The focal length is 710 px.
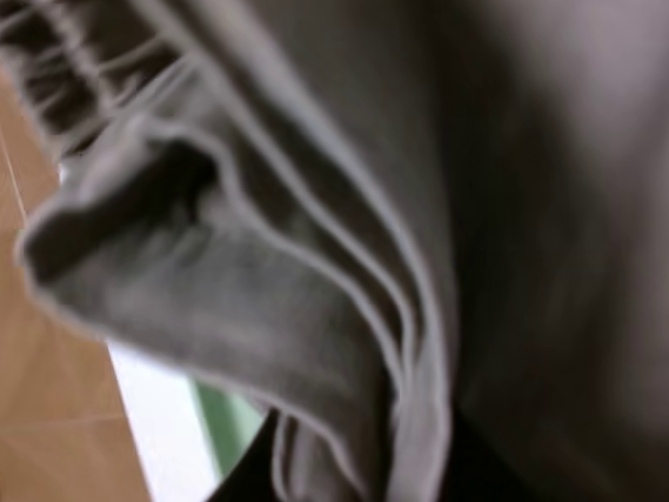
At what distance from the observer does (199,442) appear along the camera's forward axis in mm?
252

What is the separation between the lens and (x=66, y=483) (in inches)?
43.94

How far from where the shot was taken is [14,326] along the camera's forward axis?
42.87 inches

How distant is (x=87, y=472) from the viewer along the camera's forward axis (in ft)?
3.590

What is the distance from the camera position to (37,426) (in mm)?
1115

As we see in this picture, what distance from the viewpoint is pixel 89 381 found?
1058 mm

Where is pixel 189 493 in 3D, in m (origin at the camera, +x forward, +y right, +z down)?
(0.258, -0.052, 0.087)

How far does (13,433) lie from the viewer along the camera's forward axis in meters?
1.136

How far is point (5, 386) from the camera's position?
1.123m

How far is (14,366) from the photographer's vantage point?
1.107 metres

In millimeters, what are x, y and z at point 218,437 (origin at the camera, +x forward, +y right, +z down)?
(244, -40, 64)
